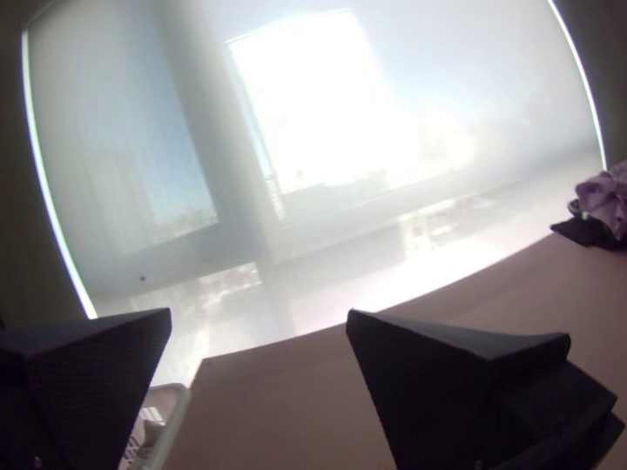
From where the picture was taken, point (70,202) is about 61.6 cm away.
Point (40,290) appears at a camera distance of 64.8 cm.
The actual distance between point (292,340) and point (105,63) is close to 82.5 cm.
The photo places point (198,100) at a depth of 60.9 cm.
